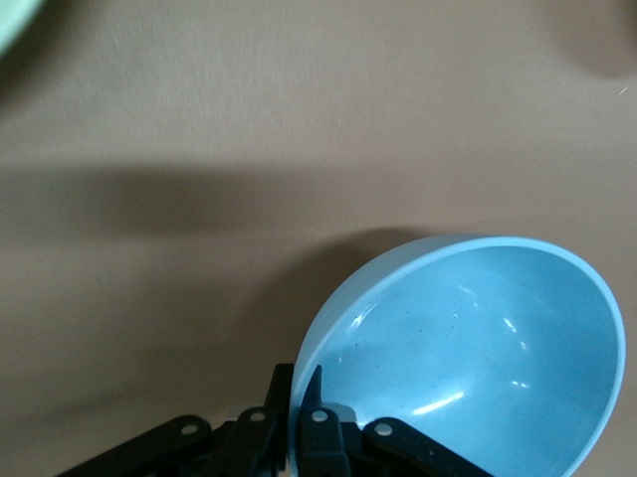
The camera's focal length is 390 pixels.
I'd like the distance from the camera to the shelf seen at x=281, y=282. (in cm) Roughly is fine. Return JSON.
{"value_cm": null}

If you stretched a string from the blue bowl seen at x=468, y=348 straight to the spot at pixel x=332, y=442, how long would it be? (in cm) Roughly is fine. Return JSON.
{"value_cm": 11}

